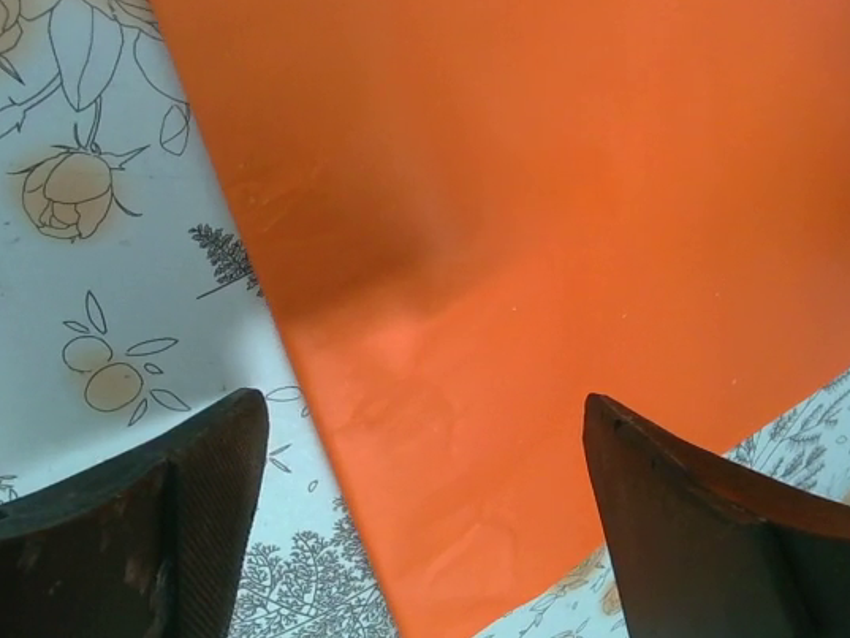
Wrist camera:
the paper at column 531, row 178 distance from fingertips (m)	0.073
